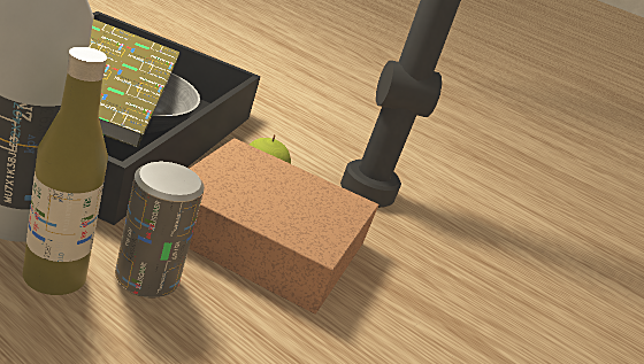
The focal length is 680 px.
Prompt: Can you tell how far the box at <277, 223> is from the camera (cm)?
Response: Looks like 73.3 centimetres.

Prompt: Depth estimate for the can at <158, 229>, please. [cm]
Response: About 61.4 centimetres from the camera.

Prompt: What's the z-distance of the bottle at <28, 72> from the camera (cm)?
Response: The bottle at <28, 72> sits about 57.9 centimetres away.

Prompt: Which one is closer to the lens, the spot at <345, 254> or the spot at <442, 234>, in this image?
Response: Closer: the spot at <345, 254>

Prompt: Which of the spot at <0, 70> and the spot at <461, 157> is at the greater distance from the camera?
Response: That would be the spot at <461, 157>.

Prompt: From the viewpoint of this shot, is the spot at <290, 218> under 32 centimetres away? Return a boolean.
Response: False

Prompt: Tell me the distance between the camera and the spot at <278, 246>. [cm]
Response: 70.3 centimetres, roughly.

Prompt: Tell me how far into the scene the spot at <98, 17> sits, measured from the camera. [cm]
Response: The camera is 108.7 centimetres from the spot at <98, 17>.

